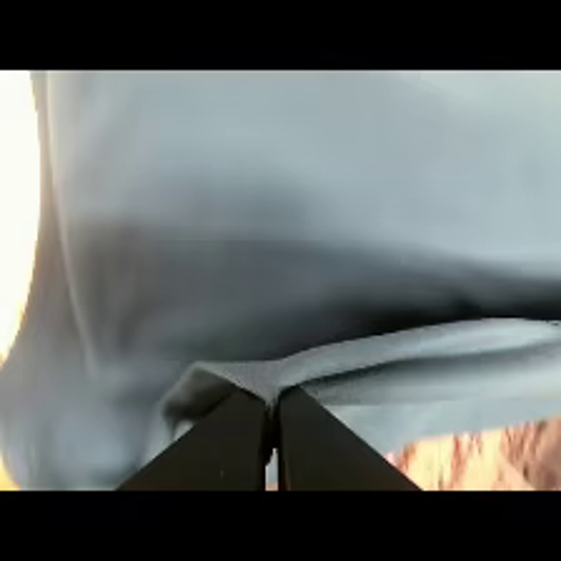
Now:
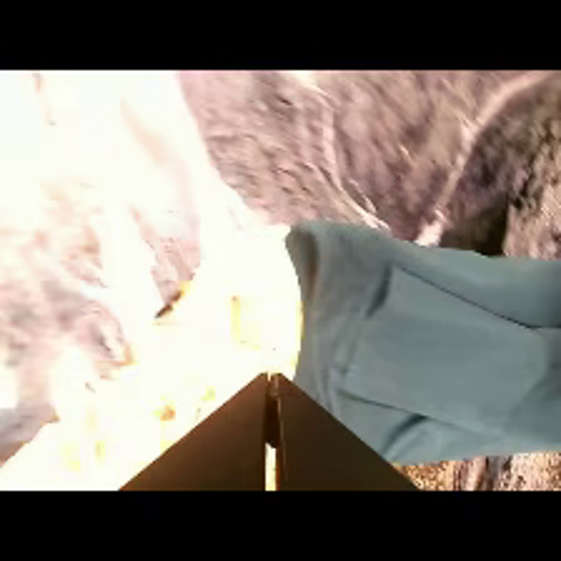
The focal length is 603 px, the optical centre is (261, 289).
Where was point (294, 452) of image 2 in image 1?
on the gripper
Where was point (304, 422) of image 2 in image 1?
on the gripper
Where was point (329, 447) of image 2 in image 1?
on the gripper
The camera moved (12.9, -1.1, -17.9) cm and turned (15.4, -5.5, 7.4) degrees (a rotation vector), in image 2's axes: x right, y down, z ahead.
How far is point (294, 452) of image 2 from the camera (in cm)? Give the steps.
Match in image 1: it moves with the camera, so can't triangulate
Estimated depth ≈ 11.7 cm
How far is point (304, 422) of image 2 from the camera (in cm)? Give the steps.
Match in image 1: it moves with the camera, so can't triangulate
Estimated depth ≈ 12.6 cm
